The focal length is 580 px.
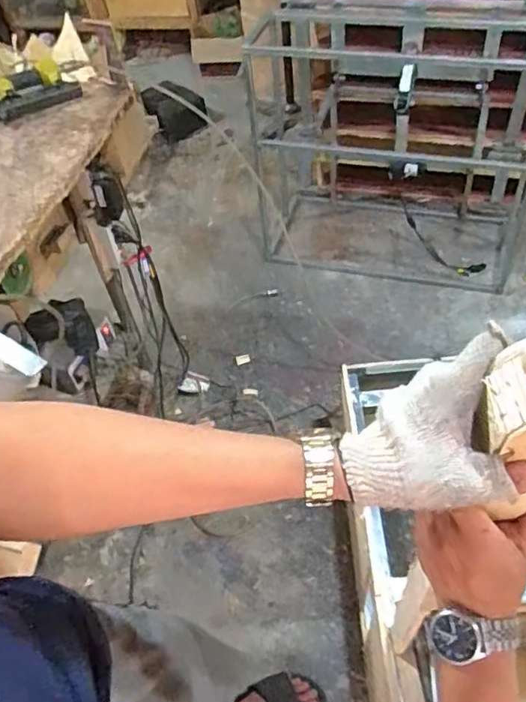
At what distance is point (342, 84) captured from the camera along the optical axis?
5.512 ft

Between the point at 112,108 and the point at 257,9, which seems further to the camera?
the point at 257,9

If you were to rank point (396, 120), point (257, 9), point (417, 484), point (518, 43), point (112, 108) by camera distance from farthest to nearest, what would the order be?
1. point (257, 9)
2. point (396, 120)
3. point (518, 43)
4. point (112, 108)
5. point (417, 484)

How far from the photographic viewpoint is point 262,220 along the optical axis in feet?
6.604

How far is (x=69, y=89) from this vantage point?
1210mm

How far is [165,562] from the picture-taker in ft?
4.364

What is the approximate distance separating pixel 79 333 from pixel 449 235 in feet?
3.905

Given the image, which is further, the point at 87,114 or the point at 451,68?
the point at 451,68

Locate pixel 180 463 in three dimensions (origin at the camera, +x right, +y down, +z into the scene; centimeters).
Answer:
(-5.3, 7.2, 37.2)

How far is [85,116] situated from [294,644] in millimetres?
1162

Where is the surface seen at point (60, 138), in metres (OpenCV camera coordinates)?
(-0.391, -0.410, 1.138)

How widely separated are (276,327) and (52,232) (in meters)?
0.761

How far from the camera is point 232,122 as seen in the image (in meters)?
2.174

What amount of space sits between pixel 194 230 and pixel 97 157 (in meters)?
0.802

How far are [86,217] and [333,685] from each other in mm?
1090

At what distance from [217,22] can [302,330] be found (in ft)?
4.596

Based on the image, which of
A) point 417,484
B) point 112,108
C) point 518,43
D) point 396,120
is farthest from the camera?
point 396,120

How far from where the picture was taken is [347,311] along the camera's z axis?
1698 mm

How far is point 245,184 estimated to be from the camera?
6.837 feet

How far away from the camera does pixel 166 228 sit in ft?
6.480

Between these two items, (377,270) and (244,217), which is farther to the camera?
(244,217)

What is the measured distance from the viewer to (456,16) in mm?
1426

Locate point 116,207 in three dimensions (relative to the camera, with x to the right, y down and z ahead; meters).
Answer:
(-0.313, -0.307, 1.256)
